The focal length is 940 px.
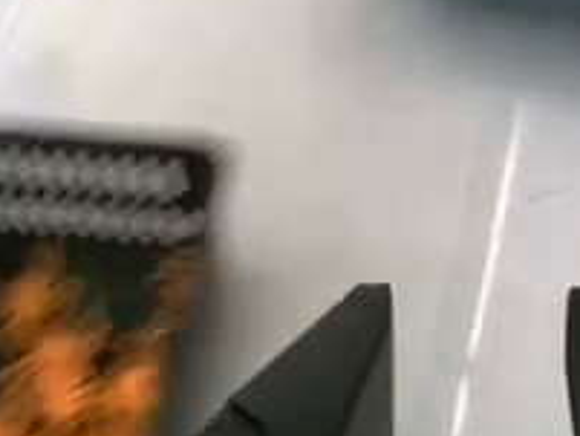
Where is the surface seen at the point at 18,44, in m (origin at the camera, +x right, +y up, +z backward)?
(-0.095, 0.062, -0.341)

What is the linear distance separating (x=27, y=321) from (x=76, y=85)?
0.086 meters

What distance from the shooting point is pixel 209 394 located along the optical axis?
0.274 m

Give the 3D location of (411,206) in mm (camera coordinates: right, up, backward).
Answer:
(37, 4, -281)

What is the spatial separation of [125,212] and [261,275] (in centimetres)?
4.4

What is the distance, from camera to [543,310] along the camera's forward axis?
259 millimetres

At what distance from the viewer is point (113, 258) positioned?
29.0 cm

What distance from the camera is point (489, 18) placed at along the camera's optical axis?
30.0 cm

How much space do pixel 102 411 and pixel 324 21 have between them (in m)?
0.143

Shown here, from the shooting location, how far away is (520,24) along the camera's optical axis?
0.970ft

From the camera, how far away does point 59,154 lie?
26.0cm

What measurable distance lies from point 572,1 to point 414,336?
11.3 cm

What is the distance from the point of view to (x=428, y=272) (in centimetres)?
27.1

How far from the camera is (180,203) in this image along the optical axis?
260 mm

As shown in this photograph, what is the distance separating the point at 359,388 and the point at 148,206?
0.195 m

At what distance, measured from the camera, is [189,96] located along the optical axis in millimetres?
316

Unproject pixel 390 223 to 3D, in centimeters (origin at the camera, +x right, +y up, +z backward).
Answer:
(3.1, -0.2, -28.1)

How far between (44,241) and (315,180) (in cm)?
8.5
